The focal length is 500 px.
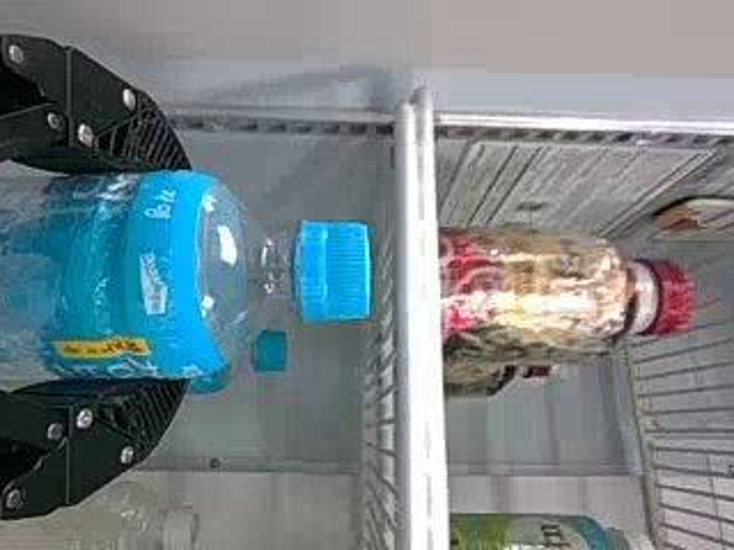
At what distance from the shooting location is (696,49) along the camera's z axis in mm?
210

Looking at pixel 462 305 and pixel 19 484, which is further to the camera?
pixel 462 305

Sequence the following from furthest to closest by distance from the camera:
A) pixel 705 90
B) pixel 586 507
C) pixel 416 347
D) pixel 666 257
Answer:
pixel 586 507 > pixel 666 257 > pixel 705 90 > pixel 416 347

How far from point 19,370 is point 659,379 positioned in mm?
529

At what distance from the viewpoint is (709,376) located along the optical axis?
429 mm

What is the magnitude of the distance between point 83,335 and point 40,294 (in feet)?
0.054

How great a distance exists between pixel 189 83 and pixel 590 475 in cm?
50.2

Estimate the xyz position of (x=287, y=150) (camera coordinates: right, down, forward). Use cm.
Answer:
(-4.5, -7.1, 28.0)

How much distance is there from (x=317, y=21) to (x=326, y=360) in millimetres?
386

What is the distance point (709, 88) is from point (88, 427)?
28.4 cm

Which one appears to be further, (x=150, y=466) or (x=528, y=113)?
(x=150, y=466)

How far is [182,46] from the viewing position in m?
0.210

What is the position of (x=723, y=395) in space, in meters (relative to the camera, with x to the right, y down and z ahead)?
(0.293, 0.099, 0.413)

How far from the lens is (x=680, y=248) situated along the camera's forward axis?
41.6 cm

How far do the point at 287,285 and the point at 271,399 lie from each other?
1.249 ft

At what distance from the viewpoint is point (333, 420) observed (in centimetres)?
51.7

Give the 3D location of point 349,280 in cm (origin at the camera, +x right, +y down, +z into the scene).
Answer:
(-0.6, 0.2, 15.9)

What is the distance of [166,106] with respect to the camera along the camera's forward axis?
0.246 m

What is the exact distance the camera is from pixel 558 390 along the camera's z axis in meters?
0.540

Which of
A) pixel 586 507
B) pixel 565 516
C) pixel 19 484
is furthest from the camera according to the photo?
pixel 586 507

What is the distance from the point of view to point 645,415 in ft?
1.660

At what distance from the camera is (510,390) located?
53.7 cm

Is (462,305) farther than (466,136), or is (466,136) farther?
(466,136)
